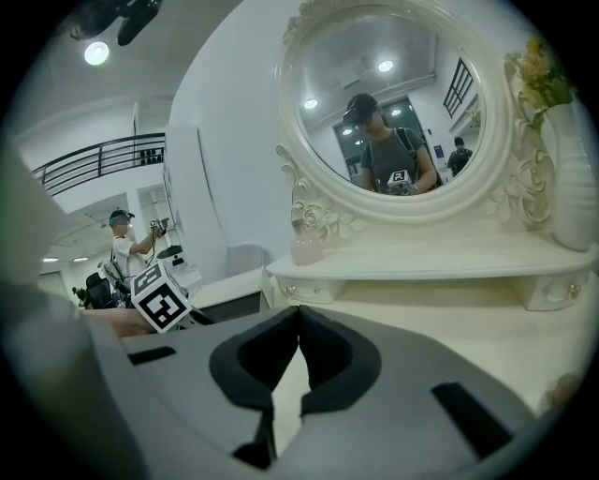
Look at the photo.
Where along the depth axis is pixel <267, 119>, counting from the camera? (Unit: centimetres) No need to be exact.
41
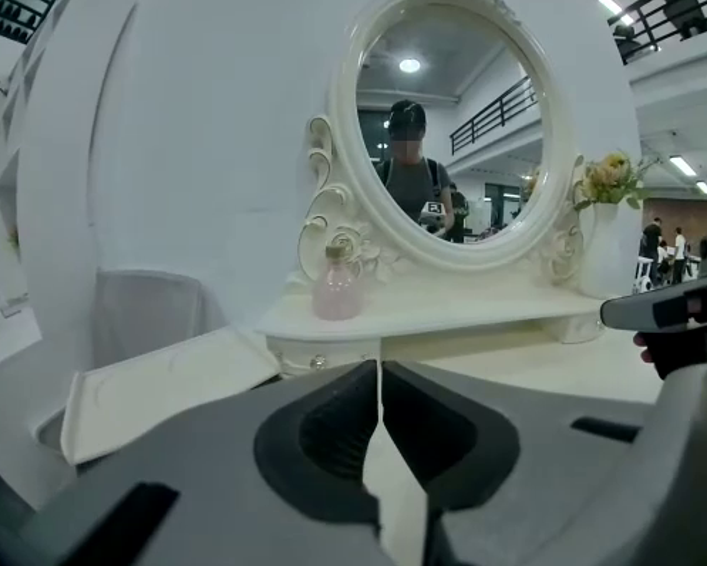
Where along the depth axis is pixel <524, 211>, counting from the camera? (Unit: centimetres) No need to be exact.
37
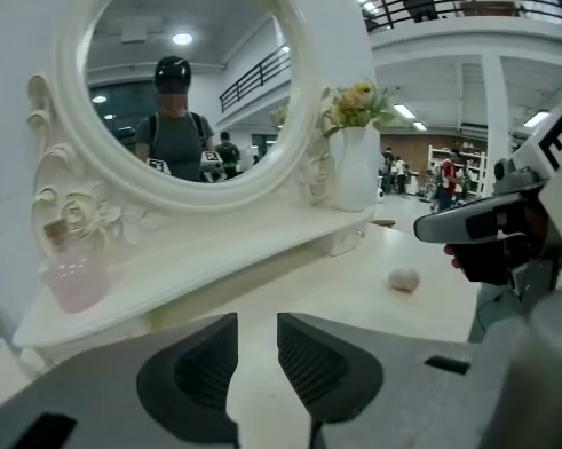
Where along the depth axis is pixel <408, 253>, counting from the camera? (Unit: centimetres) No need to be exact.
40
